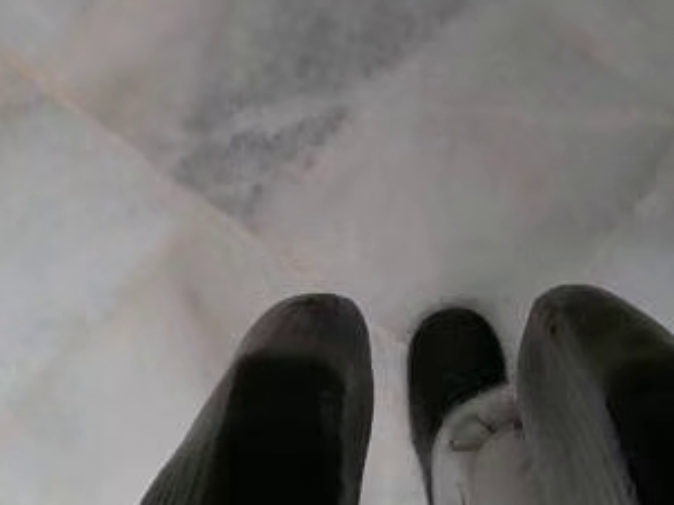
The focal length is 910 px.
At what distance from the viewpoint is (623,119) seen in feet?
2.057

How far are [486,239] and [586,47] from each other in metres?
0.153

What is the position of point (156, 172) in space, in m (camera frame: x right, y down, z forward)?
(-0.132, -0.059, 0.675)

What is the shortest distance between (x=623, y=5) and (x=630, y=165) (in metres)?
0.114

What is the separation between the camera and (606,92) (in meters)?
0.629

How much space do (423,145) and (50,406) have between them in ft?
1.102

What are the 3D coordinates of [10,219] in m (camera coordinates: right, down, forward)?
(-0.245, -0.025, 0.691)

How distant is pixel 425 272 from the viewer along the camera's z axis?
64.2cm

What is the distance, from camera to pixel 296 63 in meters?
0.663

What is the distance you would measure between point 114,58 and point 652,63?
0.392 m

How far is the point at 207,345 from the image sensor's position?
0.664 meters

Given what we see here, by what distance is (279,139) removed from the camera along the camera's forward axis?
0.662 metres

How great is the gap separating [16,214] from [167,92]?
14.7cm

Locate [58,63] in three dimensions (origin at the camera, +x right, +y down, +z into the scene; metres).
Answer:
(-0.209, -0.142, 0.690)

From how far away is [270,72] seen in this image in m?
0.665

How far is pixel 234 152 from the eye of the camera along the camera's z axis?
66.7 cm

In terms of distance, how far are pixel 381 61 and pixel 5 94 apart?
0.939 ft

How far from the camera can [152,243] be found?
0.673 m
